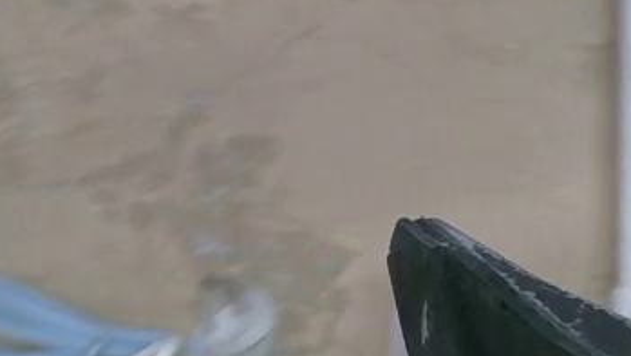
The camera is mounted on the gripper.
Operator: Tell me how far into the scene the spot at [324, 190] sits, measured from the camera.
Robot: 509 millimetres
Operator: What's the z-distance of the spot at [136, 149] from the camera?
Robot: 481 millimetres
Operator: Is it the spot at [483, 89] or the spot at [185, 123] that's farther from the camera?
Robot: the spot at [483, 89]
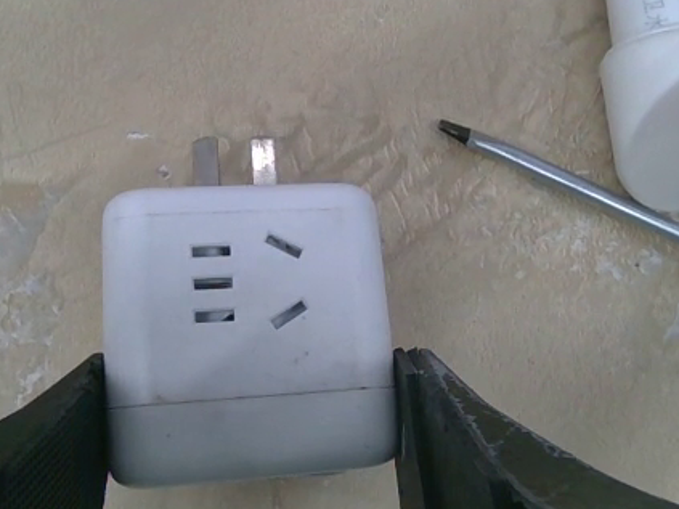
Operator: Tell me how far into the scene the spot at [371, 326] sits, measured from the camera.
Robot: 138 millimetres
Operator: What's the z-distance of the spot at [162, 378] from the camera?
Robot: 129 millimetres
Operator: Is it the spot at [219, 190] or the spot at [371, 44] that's farther from the camera?
Robot: the spot at [371, 44]
